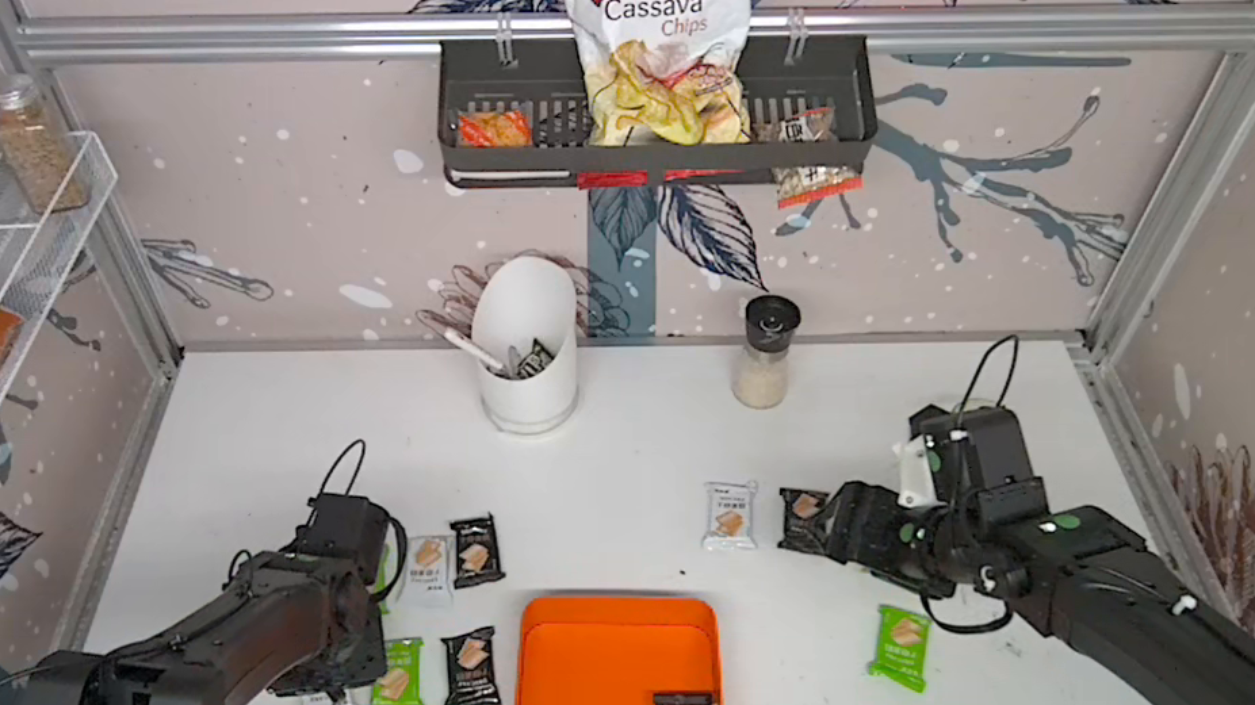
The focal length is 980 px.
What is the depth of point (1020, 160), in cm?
111.4
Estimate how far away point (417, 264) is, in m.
1.193
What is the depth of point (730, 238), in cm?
118.5
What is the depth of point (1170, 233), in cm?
112.4
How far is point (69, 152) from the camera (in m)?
0.881
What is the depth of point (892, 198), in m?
1.147
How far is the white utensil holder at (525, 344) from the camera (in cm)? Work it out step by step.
Edge pixels: (525, 256), (525, 432)
True span ≈ 19.6 cm
Span in the image = 432 − 256 = 176 px
Depth = focal length × true span / span in the image = 980 × 19.6 / 176 = 109.1 cm
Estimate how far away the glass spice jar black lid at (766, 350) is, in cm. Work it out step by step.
Edge pixels: (756, 407), (775, 294)
True span ≈ 13.5 cm
Span in the image = √((775 − 756)² + (407 − 294)²) = 115 px
Depth = focal length × true span / span in the image = 980 × 13.5 / 115 = 115.0 cm
